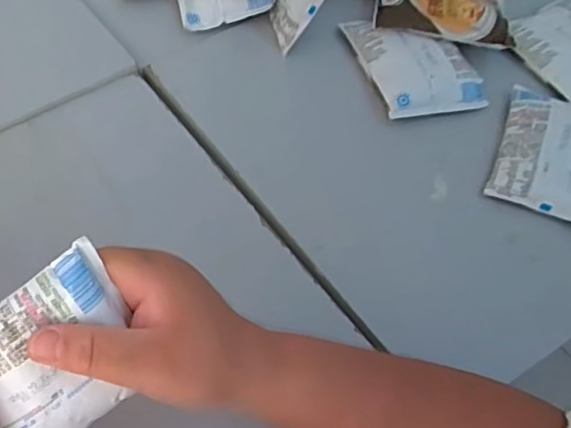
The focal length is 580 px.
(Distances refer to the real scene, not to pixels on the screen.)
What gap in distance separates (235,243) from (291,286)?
56 mm

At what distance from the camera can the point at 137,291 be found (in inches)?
10.87

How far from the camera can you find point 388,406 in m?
0.328

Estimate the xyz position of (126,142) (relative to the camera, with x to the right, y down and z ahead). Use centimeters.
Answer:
(-14.1, -6.3, 49.6)

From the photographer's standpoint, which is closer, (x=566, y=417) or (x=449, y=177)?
(x=566, y=417)

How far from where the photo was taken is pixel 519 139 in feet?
1.850

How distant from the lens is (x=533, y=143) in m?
0.557

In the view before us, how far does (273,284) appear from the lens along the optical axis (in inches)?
18.21

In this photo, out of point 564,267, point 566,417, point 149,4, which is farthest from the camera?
point 149,4

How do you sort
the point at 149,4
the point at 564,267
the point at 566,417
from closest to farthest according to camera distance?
the point at 566,417 → the point at 564,267 → the point at 149,4

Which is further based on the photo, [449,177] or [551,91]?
[551,91]

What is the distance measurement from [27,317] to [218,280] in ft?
0.720

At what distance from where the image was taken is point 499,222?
52.7cm

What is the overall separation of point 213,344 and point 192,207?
21.7 centimetres

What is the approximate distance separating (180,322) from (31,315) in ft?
0.238

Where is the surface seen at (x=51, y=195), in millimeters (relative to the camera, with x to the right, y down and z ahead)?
(-196, -16, 454)

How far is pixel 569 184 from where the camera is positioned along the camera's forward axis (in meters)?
0.542

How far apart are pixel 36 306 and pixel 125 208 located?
0.220m

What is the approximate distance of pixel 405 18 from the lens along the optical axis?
0.613 meters

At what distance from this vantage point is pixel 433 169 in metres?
0.553

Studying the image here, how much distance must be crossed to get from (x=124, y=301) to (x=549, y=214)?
0.386m

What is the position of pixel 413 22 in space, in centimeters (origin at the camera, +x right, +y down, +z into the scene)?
(11.0, -17.8, 60.8)

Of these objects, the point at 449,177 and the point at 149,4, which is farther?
the point at 149,4
